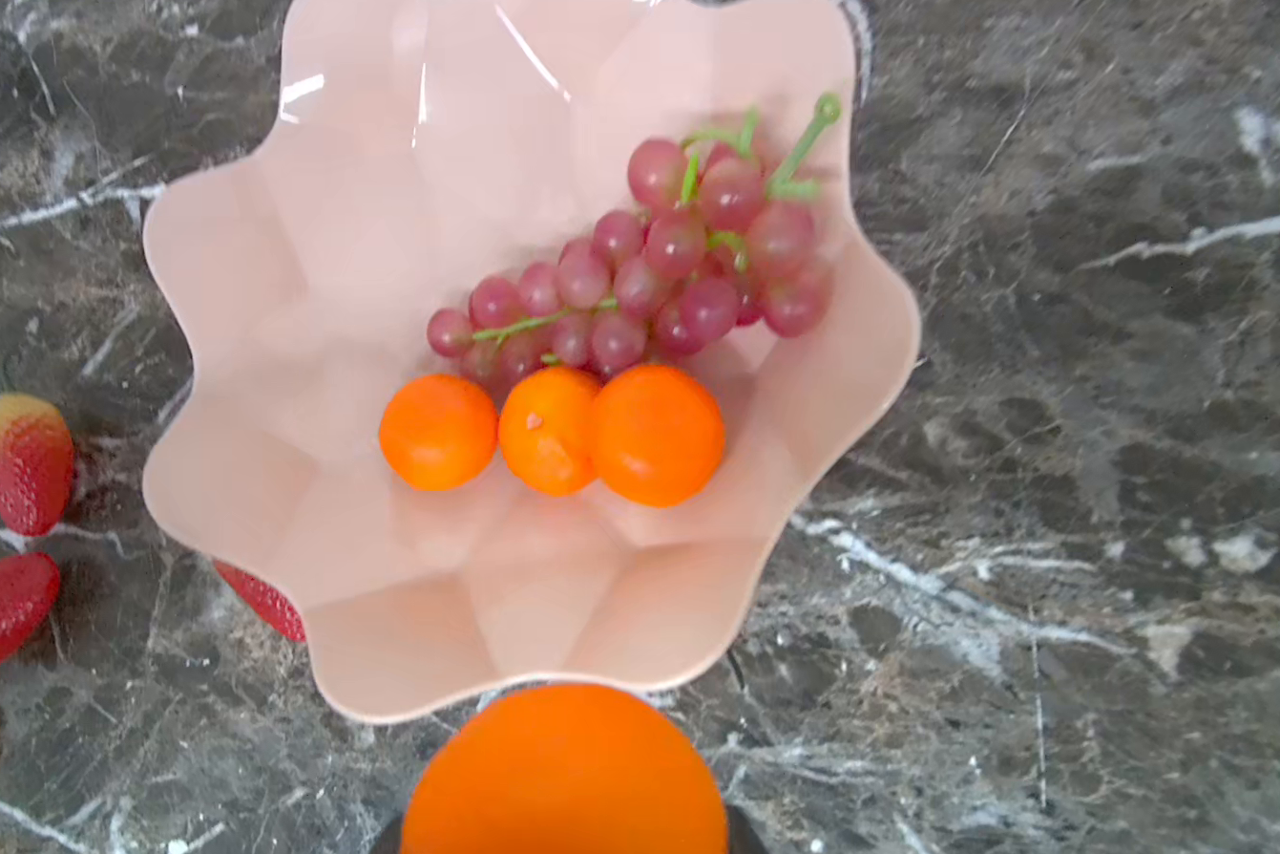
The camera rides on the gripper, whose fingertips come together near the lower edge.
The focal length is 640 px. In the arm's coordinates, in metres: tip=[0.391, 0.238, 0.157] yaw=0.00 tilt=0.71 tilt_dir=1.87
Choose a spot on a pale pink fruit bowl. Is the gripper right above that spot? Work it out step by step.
Pale pink fruit bowl: pixel (426, 207)
Going straight down, the gripper lands at: (561, 842)
Error right in the image: about -0.089 m
Error up in the image: about 0.187 m
Image right, in the arm's axes = (cos(yaw), sin(yaw)) = (cos(0.00), sin(0.00)) = (1.000, 0.000)
Image up, in the arm's axes = (-sin(yaw), cos(yaw)) = (0.000, 1.000)
Move = error right * image right + error up * image up = -0.089 * (1.000, 0.000) + 0.187 * (0.000, 1.000) = (-0.089, 0.187) m
Target = tip + move = (0.391, 0.238) + (-0.089, 0.187) = (0.302, 0.425) m
Length of the move = sqrt((-0.089)^2 + 0.187^2) = 0.207 m
Lined up (within 0.02 m)? 0.207 >= 0.02, so no
